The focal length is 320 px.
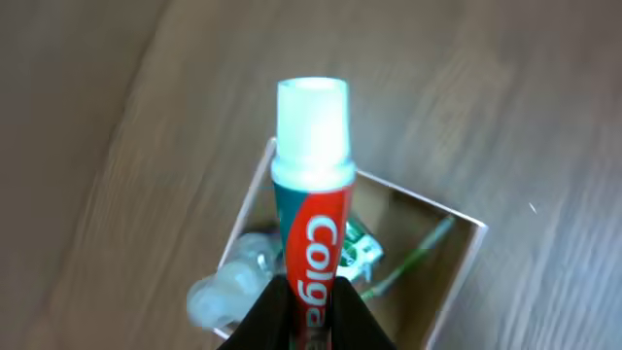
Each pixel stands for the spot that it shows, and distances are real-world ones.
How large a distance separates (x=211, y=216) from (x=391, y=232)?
228mm

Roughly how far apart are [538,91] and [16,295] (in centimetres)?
69.6

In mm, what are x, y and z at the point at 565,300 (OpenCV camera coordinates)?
(253, 125, 312)

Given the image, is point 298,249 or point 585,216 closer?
point 298,249

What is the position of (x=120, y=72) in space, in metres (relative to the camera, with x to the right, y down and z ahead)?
(-0.255, -0.137, 0.414)

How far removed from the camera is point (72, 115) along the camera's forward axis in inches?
15.07

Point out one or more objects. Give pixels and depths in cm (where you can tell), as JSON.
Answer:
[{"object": "clear-capped bottle", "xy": [233, 285]}, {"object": "red Colgate toothpaste tube", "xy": [313, 214], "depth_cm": 6.9}, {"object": "container", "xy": [465, 255], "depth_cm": 33.5}]

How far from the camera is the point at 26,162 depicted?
0.36m

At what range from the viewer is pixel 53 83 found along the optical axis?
1.141 ft

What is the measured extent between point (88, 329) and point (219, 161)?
31.5cm

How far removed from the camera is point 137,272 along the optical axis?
434 mm

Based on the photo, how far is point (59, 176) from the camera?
1.323ft

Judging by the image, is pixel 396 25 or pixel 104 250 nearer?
pixel 396 25

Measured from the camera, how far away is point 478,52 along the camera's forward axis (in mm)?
342

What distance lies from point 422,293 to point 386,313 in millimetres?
46

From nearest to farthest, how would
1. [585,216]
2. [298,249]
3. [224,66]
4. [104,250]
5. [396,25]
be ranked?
[298,249]
[585,216]
[396,25]
[224,66]
[104,250]

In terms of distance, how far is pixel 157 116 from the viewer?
43.9 centimetres

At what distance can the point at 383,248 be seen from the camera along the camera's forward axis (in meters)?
0.35
